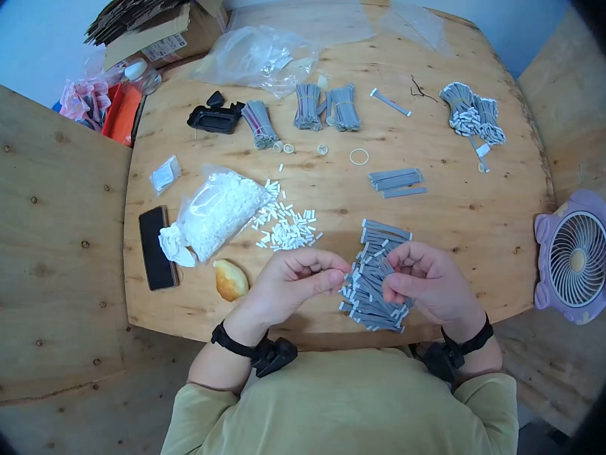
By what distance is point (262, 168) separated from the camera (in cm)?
40.2

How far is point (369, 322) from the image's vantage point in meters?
0.348

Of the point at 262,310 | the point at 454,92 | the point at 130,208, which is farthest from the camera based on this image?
the point at 130,208

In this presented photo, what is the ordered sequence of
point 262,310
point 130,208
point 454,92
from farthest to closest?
point 130,208 > point 454,92 > point 262,310

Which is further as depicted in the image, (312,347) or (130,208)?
(130,208)

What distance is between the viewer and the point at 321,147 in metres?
0.387

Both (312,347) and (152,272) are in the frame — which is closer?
(312,347)

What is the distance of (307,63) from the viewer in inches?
16.01

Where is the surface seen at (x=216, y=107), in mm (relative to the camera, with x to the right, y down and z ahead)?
(-178, -253, 417)

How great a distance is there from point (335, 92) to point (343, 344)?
44.3 cm

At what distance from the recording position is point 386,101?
1.286ft

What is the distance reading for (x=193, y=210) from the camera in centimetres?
33.7

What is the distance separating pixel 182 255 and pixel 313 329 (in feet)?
0.869

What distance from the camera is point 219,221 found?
0.358m

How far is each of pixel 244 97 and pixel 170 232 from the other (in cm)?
30.6

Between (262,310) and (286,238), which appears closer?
(262,310)

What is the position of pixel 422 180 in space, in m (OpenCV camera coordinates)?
(0.213, -0.081, 0.368)

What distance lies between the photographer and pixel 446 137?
0.372 m

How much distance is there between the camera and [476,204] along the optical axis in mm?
355

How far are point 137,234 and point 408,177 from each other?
56.0cm

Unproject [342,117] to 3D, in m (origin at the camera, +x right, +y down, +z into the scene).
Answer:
(0.071, -0.188, 0.365)

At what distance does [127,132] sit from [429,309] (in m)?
0.713

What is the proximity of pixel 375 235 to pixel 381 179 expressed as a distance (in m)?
0.094
